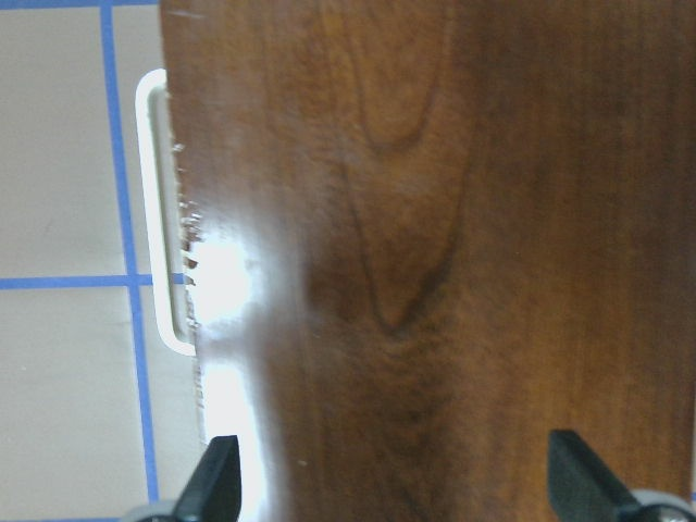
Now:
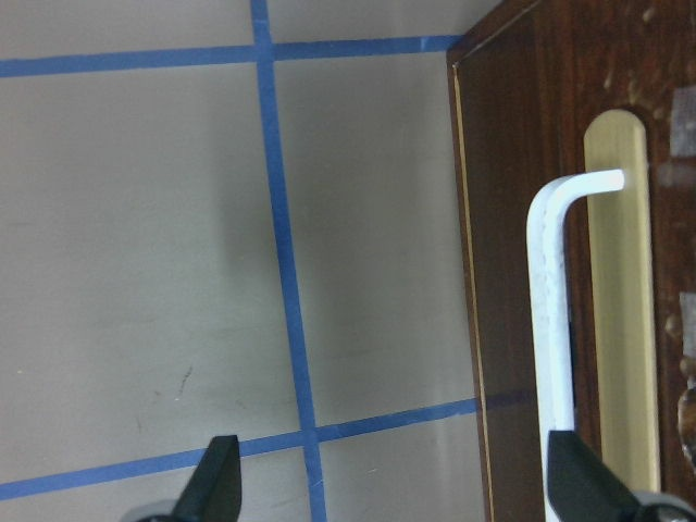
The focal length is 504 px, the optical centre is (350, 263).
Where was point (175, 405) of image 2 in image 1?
[41, 244]
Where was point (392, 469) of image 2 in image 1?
hidden
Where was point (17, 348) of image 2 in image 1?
out of view
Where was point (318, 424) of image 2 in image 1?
[139, 272]
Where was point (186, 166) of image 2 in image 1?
[51, 79]
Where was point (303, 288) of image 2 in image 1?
[130, 172]
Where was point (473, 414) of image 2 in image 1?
hidden
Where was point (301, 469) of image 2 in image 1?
[126, 302]
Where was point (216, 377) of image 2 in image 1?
[68, 229]
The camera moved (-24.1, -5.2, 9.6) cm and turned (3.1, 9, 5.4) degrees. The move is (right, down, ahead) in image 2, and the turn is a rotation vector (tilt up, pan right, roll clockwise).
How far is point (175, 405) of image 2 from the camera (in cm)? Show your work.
In image 1: (41, 244)
Lens distortion: small
Without the rotation = (41, 244) rotated by (-3.1, -9, -5.4) degrees = (-80, 307)
Shift in x = -80 − 175 = -255 px
Pixels from centre = -80 − 350 = -430 px
Depth = (focal length × move right − pixels from centre × move ahead) / shift = (504 × (-24.1) − (-430) × 9.6) / (-255) = (-12146.4 − (-4128)) / (-255) = -8018.4 / (-255) = 31.4 cm
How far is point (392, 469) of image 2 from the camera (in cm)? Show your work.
In image 1: hidden, so can't triangulate
Estimated depth ≈ 34.3 cm
